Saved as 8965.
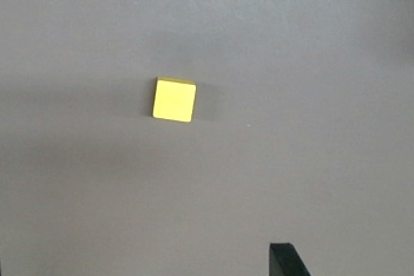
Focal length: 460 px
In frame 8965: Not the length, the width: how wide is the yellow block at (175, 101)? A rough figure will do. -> 52 mm
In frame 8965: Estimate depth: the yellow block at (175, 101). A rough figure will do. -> 590 mm
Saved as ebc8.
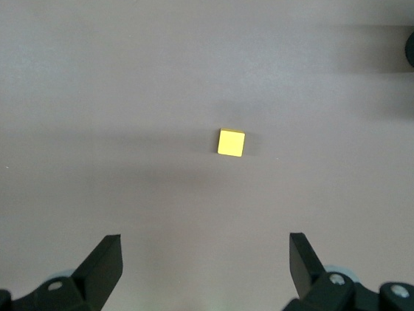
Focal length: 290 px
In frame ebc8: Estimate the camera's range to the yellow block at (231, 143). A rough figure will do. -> 589 mm
